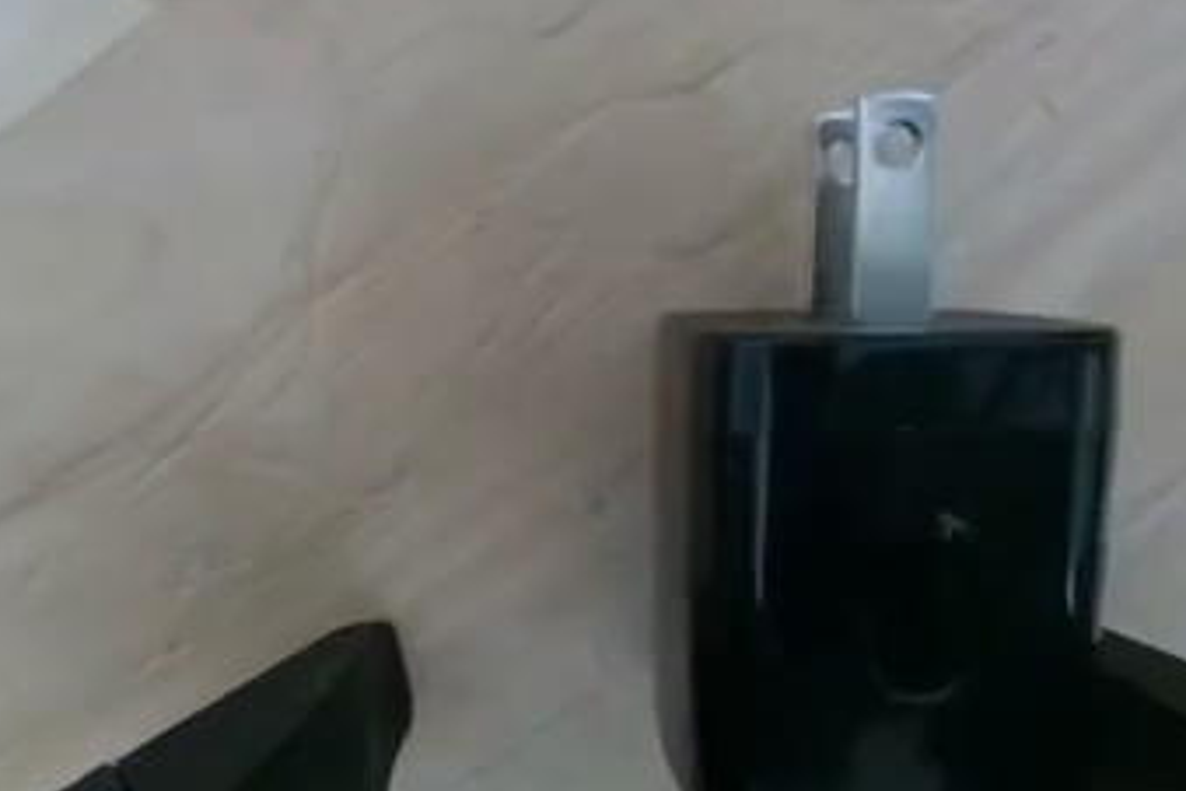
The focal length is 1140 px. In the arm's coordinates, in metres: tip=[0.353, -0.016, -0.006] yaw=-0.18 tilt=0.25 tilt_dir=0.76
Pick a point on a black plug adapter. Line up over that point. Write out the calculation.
Black plug adapter: pixel (890, 572)
Spot straight below the gripper: (702, 653)
Gap right in the image ≈ 0.009 m
Gap up in the image ≈ 0.014 m
Image right, in the arm's axes = (cos(yaw), sin(yaw)) = (cos(-0.18), sin(-0.18)) = (0.984, -0.179)
Image up, in the arm's axes = (-sin(yaw), cos(yaw)) = (0.179, 0.984)
Move = gap right × image right + gap up × image up = 0.009 × (0.984, -0.179) + 0.014 × (0.179, 0.984) = (0.011, 0.012) m
Target = tip + move = (0.353, -0.016) + (0.011, 0.012) = (0.364, -0.004) m
Length of the move = √(0.011² + 0.012²) = 0.016 m
Lined up already (within 0.02 m)? 0.016 < 0.02, so yes
